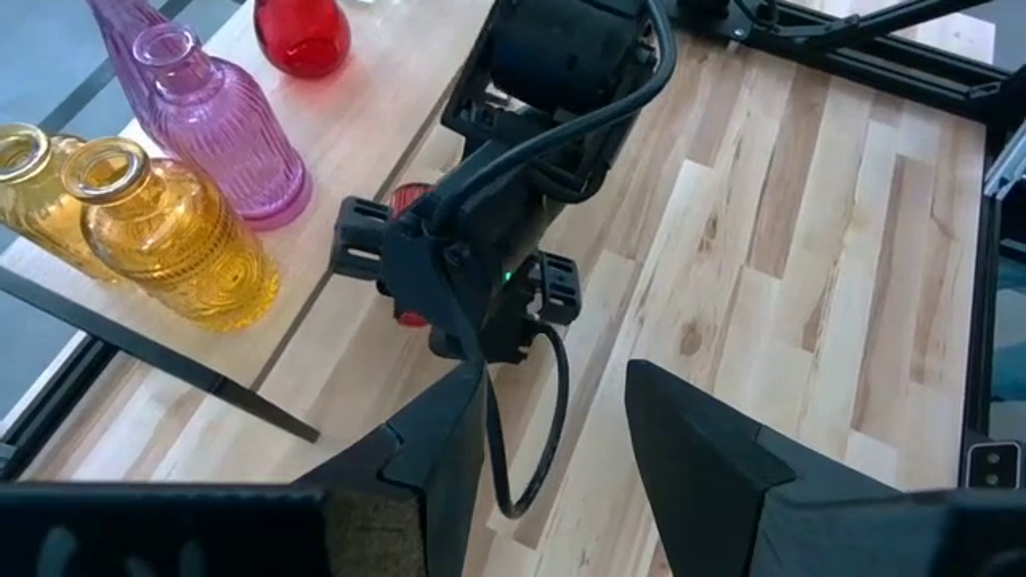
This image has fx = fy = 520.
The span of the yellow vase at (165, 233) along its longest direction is 0.128 m.
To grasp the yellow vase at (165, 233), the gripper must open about 0.061 m.
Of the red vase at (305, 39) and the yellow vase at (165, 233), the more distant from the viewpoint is the red vase.
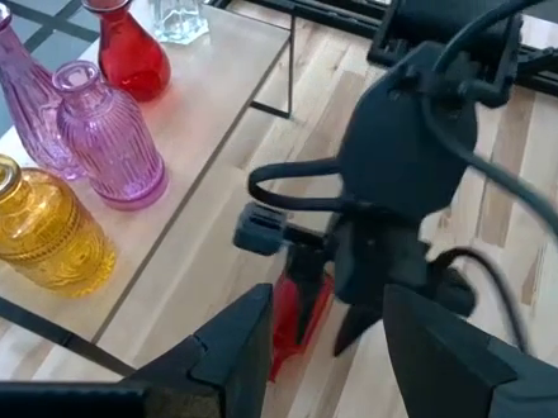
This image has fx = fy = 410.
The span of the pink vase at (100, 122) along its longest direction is 0.127 m.
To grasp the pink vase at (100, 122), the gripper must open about 0.058 m.
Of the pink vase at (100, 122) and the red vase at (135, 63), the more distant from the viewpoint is the red vase.
